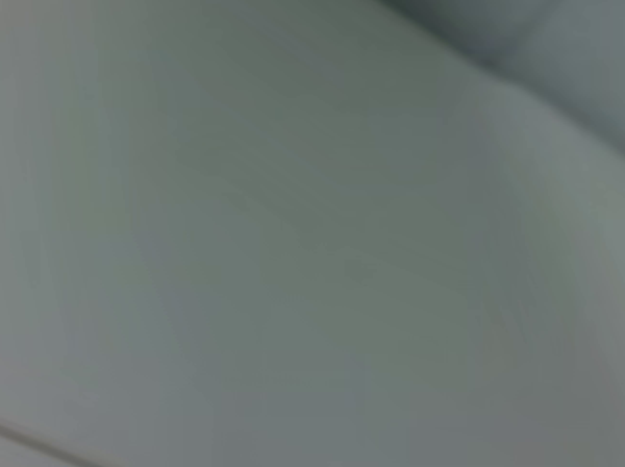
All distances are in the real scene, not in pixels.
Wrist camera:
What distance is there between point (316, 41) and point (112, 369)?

About 355 millimetres, straight-line.

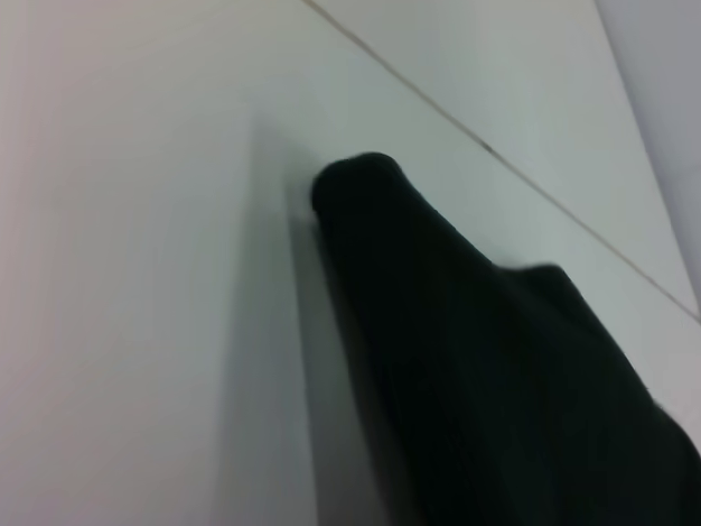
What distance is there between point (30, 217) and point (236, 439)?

About 76 millimetres, straight-line.

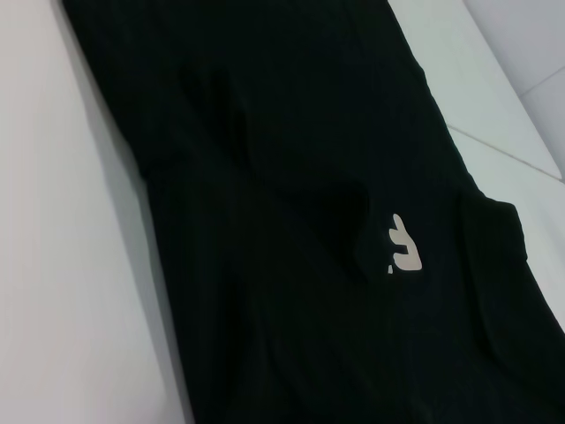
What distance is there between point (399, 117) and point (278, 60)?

About 166 millimetres, straight-line.

